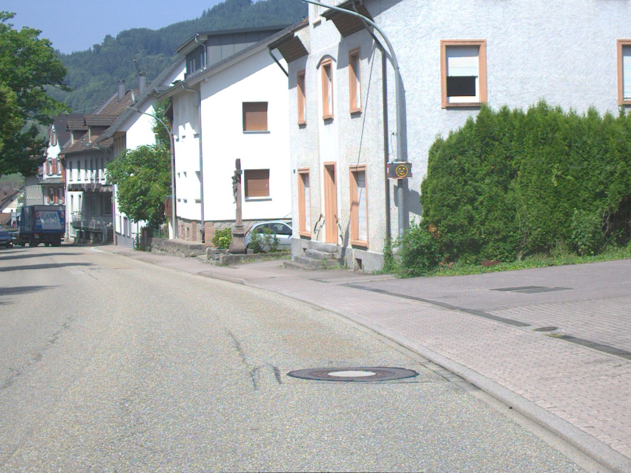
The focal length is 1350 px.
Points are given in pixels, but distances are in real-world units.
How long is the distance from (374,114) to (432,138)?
214 centimetres

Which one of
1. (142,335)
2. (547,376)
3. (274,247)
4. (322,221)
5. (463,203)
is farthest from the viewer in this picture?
(274,247)

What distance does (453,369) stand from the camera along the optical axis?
44.6ft

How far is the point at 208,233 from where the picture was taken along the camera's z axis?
206ft

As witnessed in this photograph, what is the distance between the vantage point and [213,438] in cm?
928

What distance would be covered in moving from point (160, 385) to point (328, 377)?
1613 mm

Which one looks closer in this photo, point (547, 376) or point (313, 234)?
point (547, 376)

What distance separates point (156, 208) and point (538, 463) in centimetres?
6703

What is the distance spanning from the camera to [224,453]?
28.9 ft

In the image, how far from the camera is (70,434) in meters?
9.52

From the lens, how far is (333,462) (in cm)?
846

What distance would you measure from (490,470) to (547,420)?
202 cm

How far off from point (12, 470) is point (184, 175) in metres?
61.3

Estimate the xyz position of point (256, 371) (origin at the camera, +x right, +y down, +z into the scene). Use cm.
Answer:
(-58, 133, 1340)

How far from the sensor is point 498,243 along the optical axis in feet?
101

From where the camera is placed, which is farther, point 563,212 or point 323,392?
point 563,212

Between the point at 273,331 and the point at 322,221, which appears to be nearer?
the point at 273,331

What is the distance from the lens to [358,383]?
12.4m

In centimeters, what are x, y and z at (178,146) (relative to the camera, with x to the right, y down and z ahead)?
(-767, -500, 7536)

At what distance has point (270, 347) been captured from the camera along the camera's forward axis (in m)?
15.9

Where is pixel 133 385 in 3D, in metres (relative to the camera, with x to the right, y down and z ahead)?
(-1.65, 1.35, 12.26)

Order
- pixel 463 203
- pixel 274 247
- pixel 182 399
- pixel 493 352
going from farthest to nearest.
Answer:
pixel 274 247 → pixel 463 203 → pixel 493 352 → pixel 182 399

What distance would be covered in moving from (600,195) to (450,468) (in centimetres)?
2373
